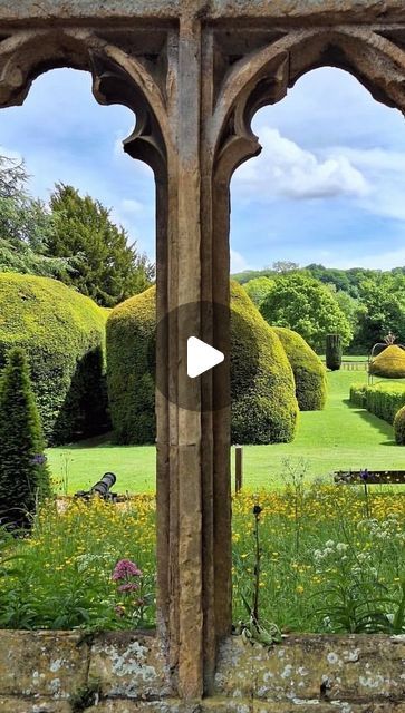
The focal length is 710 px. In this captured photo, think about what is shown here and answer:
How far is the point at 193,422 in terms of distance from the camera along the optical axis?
165 cm

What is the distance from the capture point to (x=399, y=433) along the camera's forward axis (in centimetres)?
1145

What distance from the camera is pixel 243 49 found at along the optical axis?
1.76 metres

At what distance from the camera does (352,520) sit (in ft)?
17.5

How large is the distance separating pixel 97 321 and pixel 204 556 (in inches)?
434

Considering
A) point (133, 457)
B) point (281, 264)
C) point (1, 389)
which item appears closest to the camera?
point (1, 389)

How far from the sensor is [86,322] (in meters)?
11.9

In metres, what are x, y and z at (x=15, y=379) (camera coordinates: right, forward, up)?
(-1.58, 5.98, -0.19)

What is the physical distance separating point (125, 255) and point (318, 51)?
21.8 meters

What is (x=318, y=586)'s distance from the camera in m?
3.68

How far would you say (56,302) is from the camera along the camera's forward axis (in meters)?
11.2

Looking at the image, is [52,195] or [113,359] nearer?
[113,359]

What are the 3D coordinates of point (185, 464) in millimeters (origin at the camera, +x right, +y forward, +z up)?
(-39, 1643, -249)

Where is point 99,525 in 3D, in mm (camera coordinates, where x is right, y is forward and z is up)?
(-794, 5492, -1307)

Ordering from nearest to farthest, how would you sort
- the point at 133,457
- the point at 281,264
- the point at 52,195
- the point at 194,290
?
the point at 194,290, the point at 133,457, the point at 52,195, the point at 281,264

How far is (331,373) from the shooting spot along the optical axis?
88.2 feet

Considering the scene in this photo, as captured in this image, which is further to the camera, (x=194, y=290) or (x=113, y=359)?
(x=113, y=359)

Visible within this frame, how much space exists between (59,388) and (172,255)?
31.8 ft

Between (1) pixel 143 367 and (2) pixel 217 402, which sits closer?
(2) pixel 217 402

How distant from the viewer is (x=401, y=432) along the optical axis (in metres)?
11.4

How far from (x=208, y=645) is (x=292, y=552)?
2.93 meters

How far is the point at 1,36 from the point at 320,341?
119 ft

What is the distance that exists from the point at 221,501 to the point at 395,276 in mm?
47623
